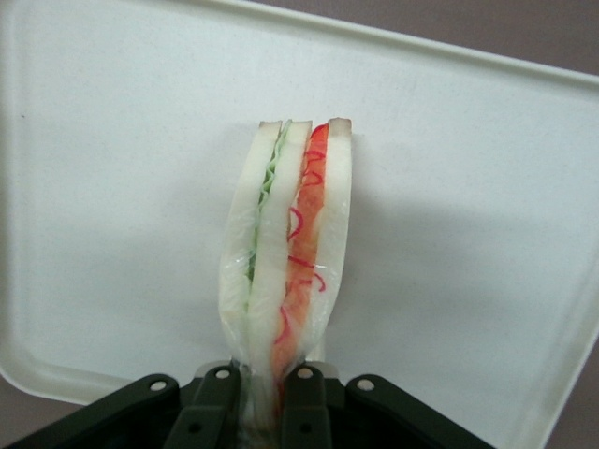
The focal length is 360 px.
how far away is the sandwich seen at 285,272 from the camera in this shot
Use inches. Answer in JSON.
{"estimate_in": 5.1}

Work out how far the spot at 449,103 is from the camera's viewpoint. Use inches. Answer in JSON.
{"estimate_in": 7.9}

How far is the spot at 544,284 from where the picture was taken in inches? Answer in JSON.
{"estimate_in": 8.9}

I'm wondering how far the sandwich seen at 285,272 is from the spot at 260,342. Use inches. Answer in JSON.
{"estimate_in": 1.0}

